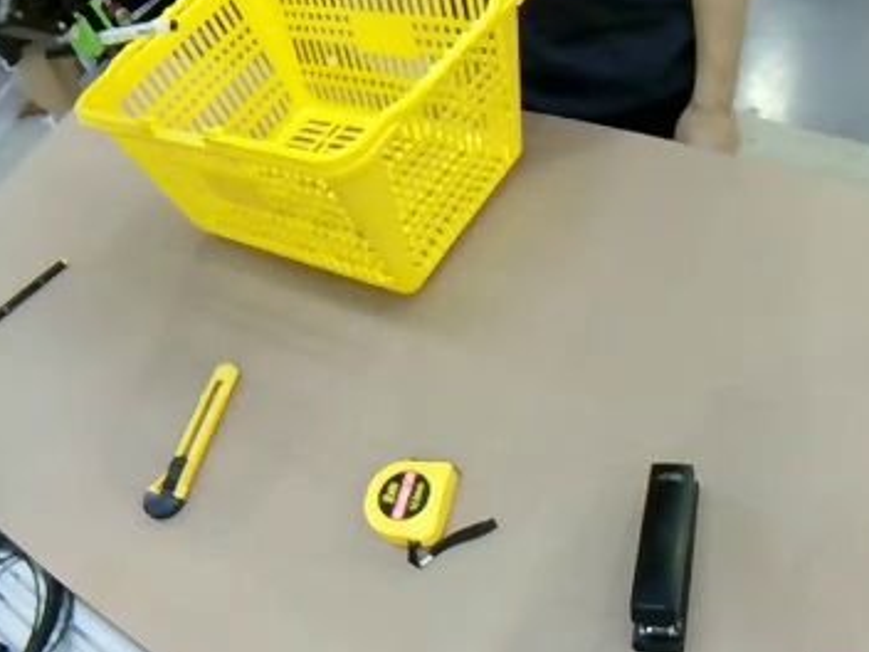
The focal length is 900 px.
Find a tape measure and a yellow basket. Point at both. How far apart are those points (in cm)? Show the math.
Tape measure: pixel (411, 495), depth ≈ 61.5 cm
Yellow basket: pixel (329, 109), depth ≈ 89.0 cm
Offset across the image ≈ 40.2 cm
Depth offset = 89.0 - 61.5 = 27.5 cm
Total distance = √(offset across the image² + depth offset²) = √(40.2² + 27.5²) = 48.7 cm
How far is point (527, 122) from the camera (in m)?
0.827
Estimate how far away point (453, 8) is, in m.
0.710
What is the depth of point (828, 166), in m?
1.990
